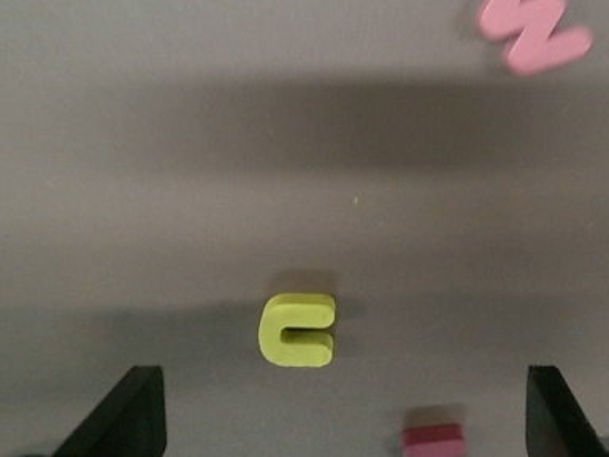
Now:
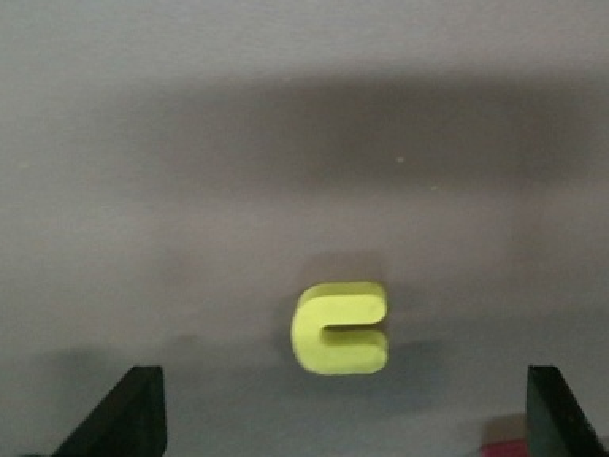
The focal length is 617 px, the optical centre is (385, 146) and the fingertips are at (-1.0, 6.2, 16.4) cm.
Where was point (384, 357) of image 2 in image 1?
[330, 355]
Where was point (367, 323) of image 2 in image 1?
[319, 327]
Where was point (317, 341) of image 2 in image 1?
[278, 339]
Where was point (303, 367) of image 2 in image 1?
[265, 357]
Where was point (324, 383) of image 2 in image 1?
[280, 371]
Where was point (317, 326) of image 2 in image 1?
[279, 326]
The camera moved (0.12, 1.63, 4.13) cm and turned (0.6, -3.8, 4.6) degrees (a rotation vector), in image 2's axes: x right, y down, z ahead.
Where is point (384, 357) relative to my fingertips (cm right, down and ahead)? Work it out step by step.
Same point in image 1: (330, 355)
Lens distortion: small
Without the rotation = (330, 355) rotated by (-0.6, 3.8, -4.6) degrees = (388, 364)
Disparity in y = 364 - 357 = 7 px, too small to triangulate
Depth: about 16.1 cm
Right of the camera = (x - centre x) * depth / focal length = (384 - 385) * 16.1 / 617 = 0.0 cm
Down from the camera = (y - centre y) * depth / focal length = (357 - 146) * 16.1 / 617 = 5.5 cm
Offset = (right, down, depth) - fingertips = (0.0, 5.5, 16.1) - (-1.0, 6.2, 16.4) = (1.0, -0.7, -0.3) cm
Between the fingers? yes
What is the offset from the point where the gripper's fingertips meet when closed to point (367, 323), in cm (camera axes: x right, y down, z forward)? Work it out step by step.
Same point in image 1: (319, 327)
Lens distortion: small, but the parallax is too slight for a reliable depth
Depth: about 15.8 cm
Right of the camera = (x - centre x) * depth / focal length = (367 - 385) * 15.8 / 617 = -0.5 cm
Down from the camera = (y - centre y) * depth / focal length = (323 - 146) * 15.8 / 617 = 4.5 cm
Offset = (right, down, depth) - fingertips = (-0.5, 4.5, 15.8) - (-1.0, 6.2, 16.4) = (0.5, -1.7, -0.6) cm
Between the fingers? maybe
